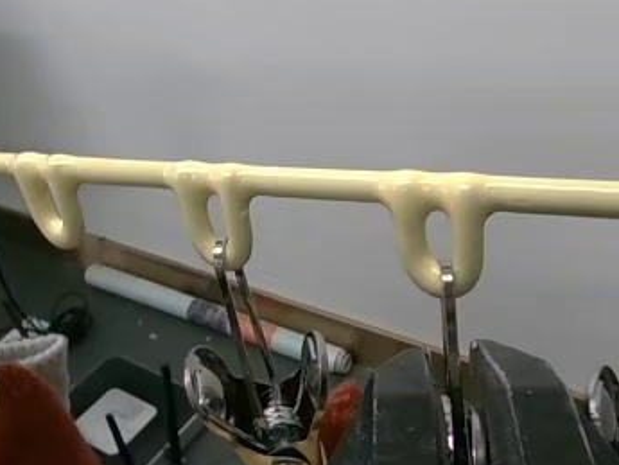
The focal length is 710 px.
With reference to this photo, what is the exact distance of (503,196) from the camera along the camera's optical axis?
106mm

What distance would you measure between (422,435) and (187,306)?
1.23 meters

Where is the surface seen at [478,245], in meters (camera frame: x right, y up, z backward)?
(0.027, -0.002, -0.109)

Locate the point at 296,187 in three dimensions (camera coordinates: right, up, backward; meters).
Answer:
(-0.002, 0.008, -0.129)

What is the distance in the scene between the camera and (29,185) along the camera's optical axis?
0.523ft

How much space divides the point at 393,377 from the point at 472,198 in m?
0.04

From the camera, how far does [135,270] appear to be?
1409 millimetres

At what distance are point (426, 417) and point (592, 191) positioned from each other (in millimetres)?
51

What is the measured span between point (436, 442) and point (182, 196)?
3.33 inches

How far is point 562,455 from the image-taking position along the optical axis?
0.219 ft

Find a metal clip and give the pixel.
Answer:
(451, 352)

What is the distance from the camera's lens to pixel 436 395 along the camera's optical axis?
78 mm

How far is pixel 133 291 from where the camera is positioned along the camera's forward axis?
1342 millimetres

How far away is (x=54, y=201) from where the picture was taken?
15.9cm

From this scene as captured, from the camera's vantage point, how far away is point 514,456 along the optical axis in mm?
69
